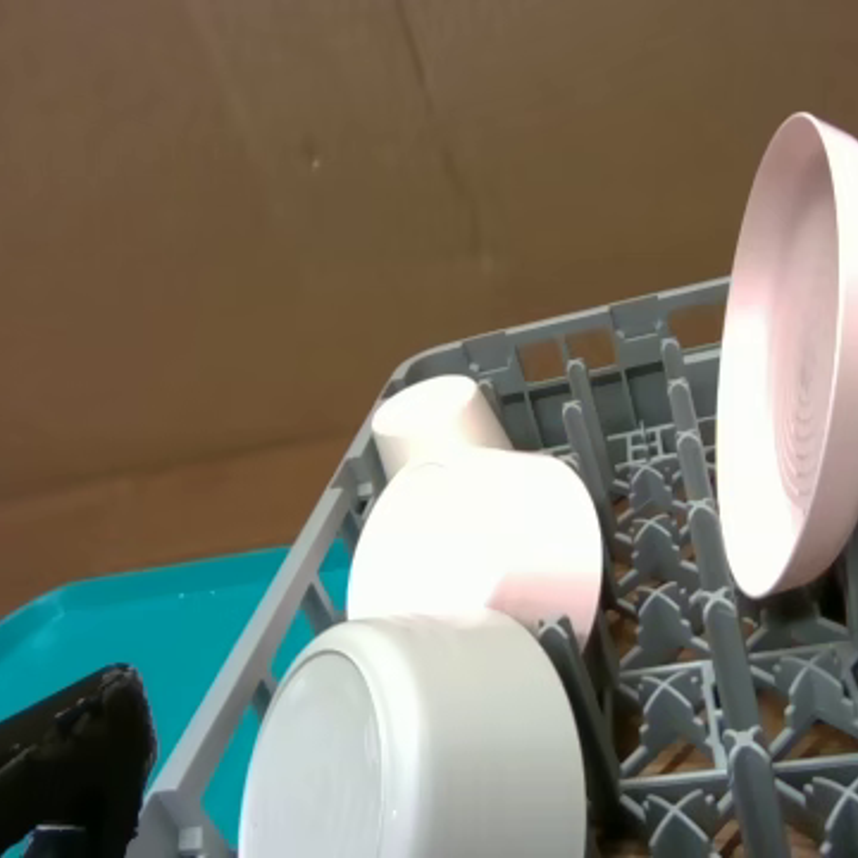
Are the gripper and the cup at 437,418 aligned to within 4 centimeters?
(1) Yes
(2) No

(2) No

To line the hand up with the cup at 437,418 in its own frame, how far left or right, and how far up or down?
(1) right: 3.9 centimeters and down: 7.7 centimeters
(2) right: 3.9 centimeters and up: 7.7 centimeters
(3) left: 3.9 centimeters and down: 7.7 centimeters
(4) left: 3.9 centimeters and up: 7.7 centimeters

(3) left: 3.9 centimeters and down: 7.7 centimeters

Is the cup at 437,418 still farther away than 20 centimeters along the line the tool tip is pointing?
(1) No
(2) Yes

(2) Yes

